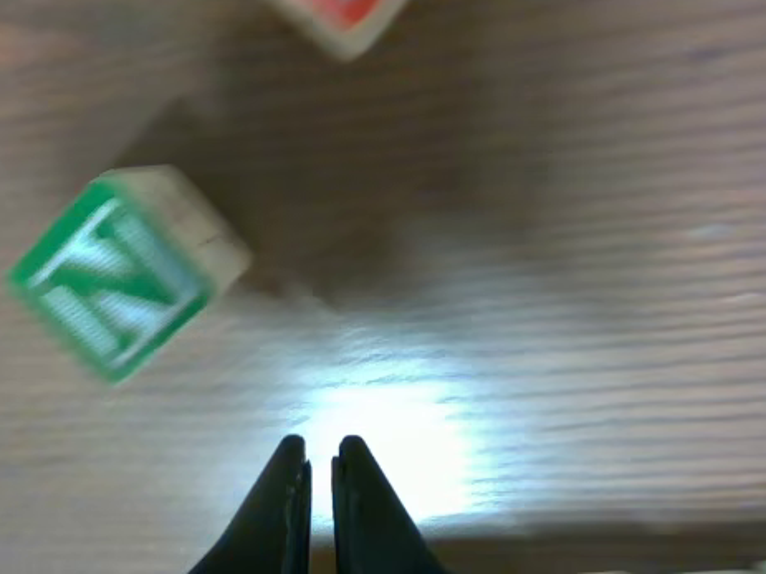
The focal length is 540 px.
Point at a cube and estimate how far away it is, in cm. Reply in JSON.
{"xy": [138, 257], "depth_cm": 9.2}
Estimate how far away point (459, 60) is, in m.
0.109
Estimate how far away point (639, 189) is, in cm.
11.2
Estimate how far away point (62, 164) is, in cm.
12.0
